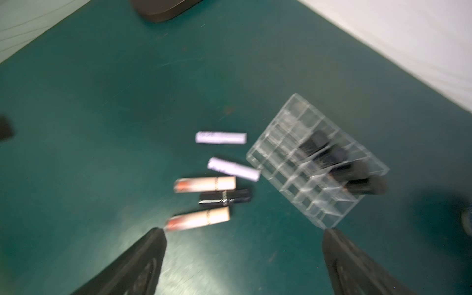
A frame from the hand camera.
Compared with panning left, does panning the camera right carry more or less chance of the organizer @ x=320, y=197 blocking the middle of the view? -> More.
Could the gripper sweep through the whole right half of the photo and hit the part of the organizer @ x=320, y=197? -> Yes.
